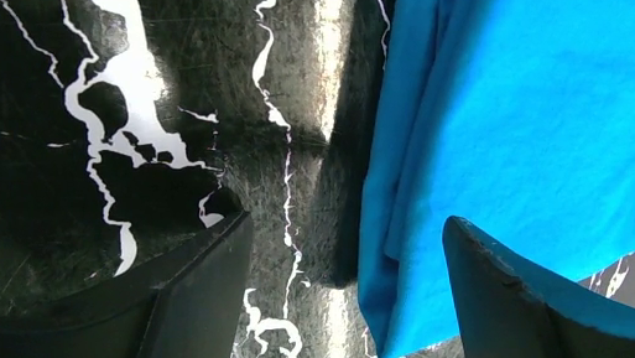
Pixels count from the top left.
Q1. How close are the fingertips to the blue cloth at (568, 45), distance-wise? Reply in plain English.
A1. The separation between the fingertips and the blue cloth measures 10.1 centimetres.

